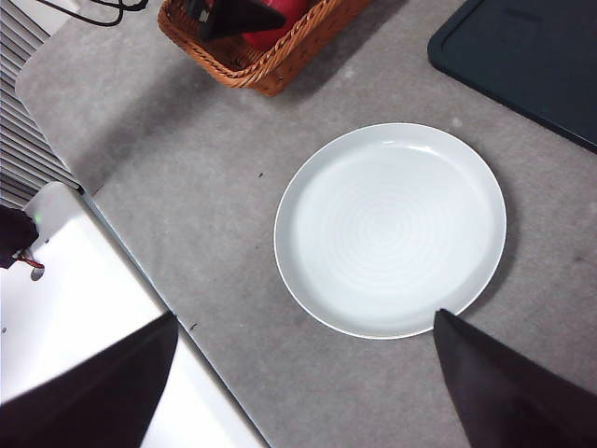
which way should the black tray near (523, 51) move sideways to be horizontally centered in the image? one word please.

left

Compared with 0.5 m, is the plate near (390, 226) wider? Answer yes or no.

No.

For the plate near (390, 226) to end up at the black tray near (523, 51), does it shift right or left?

right

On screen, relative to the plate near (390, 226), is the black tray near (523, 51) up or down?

up

